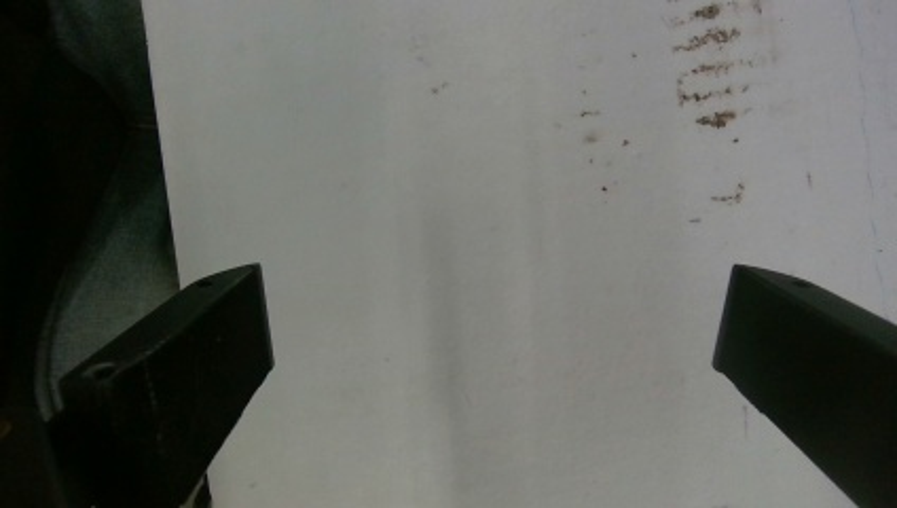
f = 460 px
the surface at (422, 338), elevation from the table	0.0 cm
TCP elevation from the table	8.5 cm
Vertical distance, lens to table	19.7 cm
